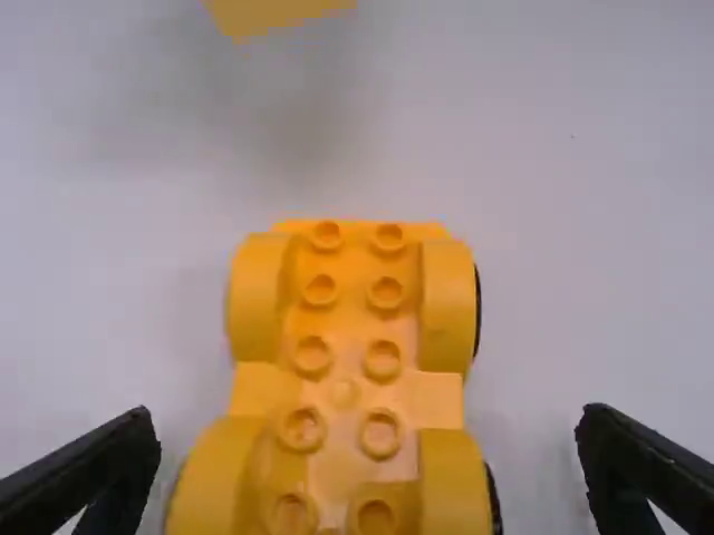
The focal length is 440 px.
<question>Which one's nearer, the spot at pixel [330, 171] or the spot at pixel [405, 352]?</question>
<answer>The spot at pixel [405, 352] is the nearer one.</answer>
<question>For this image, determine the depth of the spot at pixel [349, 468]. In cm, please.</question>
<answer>8.7 cm, roughly.</answer>
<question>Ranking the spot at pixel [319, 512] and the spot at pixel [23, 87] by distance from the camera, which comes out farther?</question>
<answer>The spot at pixel [23, 87] is further away.</answer>
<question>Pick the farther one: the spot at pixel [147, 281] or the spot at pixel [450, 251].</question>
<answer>I'd go with the spot at pixel [147, 281].</answer>
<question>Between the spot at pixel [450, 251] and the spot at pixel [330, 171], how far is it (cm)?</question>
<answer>Looks like 7.2 cm.</answer>
